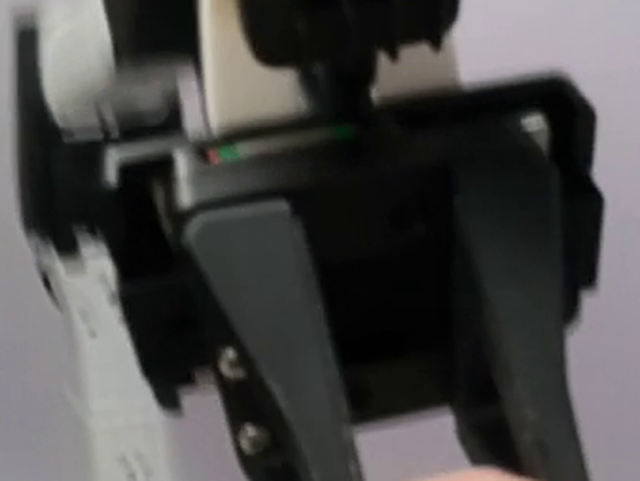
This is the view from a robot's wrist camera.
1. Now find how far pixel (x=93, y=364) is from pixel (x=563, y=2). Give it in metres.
0.431 meters
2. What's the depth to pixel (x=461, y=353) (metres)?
0.194 meters
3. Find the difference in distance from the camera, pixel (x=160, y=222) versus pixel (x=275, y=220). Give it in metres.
0.026 meters
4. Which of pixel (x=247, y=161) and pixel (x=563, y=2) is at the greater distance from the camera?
pixel (x=563, y=2)
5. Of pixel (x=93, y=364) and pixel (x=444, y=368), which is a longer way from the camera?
pixel (x=93, y=364)
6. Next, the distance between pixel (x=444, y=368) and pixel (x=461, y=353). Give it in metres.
0.008 meters
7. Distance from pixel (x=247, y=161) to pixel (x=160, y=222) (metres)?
0.024 meters
